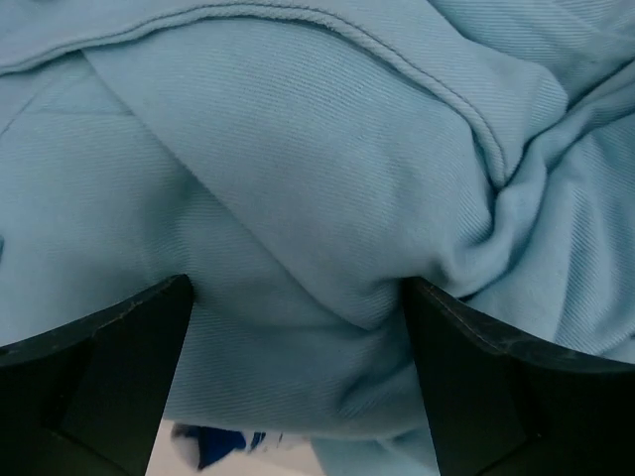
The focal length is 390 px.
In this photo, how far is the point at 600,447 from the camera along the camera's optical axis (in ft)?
0.173

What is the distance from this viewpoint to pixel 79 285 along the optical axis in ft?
0.485

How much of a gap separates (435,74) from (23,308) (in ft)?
0.570

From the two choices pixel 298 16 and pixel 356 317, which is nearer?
pixel 298 16

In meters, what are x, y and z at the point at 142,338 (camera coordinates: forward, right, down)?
(0.109, -0.047, 0.027)

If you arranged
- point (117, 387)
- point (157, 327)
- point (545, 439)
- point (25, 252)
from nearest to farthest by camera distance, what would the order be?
point (545, 439)
point (117, 387)
point (157, 327)
point (25, 252)

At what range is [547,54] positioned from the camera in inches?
6.47

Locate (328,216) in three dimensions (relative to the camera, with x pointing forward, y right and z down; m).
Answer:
(0.126, 0.006, -0.008)

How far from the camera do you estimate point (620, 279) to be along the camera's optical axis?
0.154 m

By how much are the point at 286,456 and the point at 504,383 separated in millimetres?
132

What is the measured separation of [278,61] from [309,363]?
10.2 centimetres

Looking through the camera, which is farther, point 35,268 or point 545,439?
point 35,268

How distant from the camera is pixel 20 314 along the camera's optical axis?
0.494 ft

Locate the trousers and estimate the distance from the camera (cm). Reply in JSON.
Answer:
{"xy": [299, 149], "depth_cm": 12.0}

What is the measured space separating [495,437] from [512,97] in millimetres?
120

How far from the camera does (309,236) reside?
0.130 meters

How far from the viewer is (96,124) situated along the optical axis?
0.440 feet

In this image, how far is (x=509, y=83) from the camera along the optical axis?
0.475 feet
